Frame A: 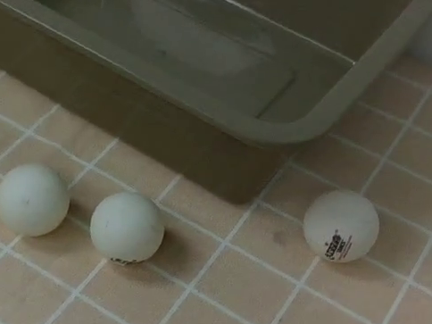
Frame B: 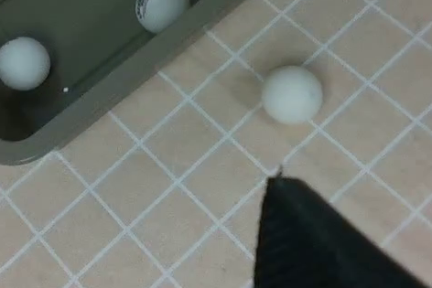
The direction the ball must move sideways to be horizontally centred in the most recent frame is left.
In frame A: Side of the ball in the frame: right.
